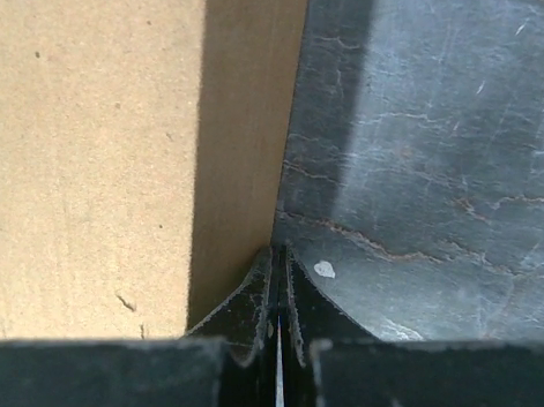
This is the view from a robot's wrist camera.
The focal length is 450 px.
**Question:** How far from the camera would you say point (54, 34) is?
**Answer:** about 91 mm

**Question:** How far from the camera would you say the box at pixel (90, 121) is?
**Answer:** about 95 mm

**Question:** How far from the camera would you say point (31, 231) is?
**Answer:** about 116 mm

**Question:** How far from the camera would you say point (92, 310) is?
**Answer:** about 118 mm

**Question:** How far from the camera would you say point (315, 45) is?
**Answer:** about 122 mm

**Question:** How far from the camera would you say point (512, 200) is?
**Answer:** about 117 mm

